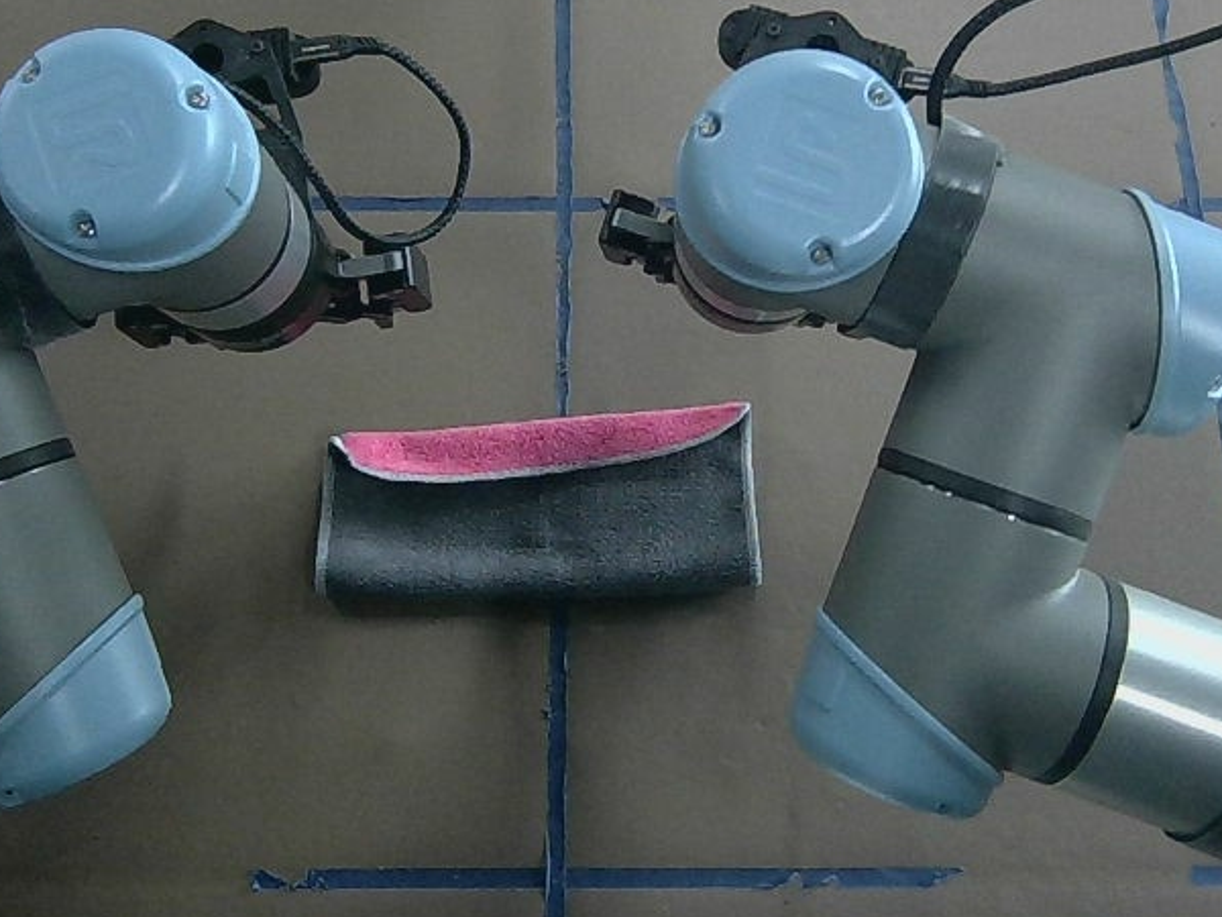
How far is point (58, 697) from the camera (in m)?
0.47
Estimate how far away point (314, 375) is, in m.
0.86
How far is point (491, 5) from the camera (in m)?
0.95
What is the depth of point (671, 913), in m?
0.75
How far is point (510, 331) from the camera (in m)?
0.86
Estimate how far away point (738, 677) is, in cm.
79.3
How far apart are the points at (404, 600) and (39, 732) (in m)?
0.34
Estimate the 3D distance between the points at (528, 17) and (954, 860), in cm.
57.9
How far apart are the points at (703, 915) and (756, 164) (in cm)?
46.1
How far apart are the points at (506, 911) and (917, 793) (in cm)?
35.6
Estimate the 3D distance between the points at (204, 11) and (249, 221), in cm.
49.8
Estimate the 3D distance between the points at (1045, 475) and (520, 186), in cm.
50.2
